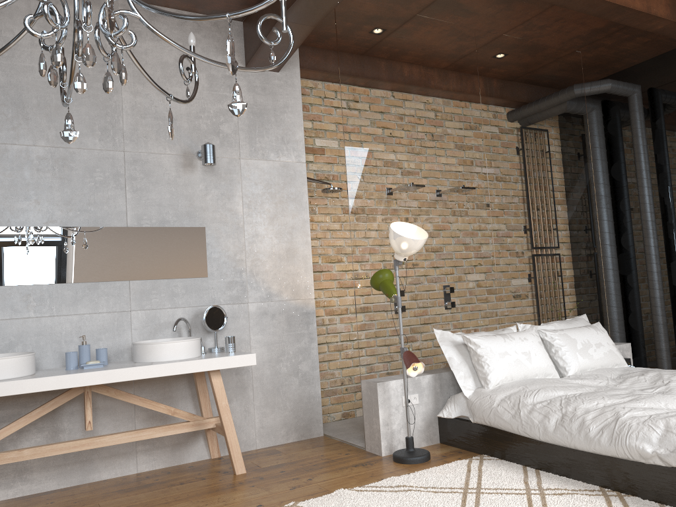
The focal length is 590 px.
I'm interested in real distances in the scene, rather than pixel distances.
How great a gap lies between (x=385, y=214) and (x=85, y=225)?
2.13 metres

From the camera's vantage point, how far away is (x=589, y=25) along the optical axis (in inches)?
206

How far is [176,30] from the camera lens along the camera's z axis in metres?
4.43

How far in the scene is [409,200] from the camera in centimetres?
458

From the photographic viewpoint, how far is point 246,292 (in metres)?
4.50

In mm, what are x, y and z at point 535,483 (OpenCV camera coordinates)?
(1072, 1252, 3185)

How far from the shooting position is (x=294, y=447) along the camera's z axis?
173 inches

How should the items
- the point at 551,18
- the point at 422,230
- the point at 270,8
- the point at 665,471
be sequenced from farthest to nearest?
the point at 551,18 > the point at 270,8 > the point at 422,230 > the point at 665,471

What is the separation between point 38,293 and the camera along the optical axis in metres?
3.80

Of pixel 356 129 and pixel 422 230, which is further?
pixel 356 129

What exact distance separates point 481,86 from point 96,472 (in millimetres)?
4236

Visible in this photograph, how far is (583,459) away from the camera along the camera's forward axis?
3180 mm

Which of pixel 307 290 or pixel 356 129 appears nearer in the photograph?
pixel 356 129

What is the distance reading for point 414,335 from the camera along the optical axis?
14.7 feet

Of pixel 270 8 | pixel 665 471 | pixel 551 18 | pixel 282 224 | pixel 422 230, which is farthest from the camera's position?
pixel 551 18

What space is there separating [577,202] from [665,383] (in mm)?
2207

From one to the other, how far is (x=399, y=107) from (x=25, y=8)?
2.72 meters

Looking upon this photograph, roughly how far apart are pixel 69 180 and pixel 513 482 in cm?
337

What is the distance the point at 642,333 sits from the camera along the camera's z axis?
627 centimetres

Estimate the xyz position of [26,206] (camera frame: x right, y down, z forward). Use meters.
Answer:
(-2.03, -0.30, 3.81)

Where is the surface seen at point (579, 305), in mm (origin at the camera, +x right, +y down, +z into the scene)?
(2239, 481, 5432)

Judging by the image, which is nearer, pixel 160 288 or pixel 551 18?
pixel 160 288

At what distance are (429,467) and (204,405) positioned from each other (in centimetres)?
163
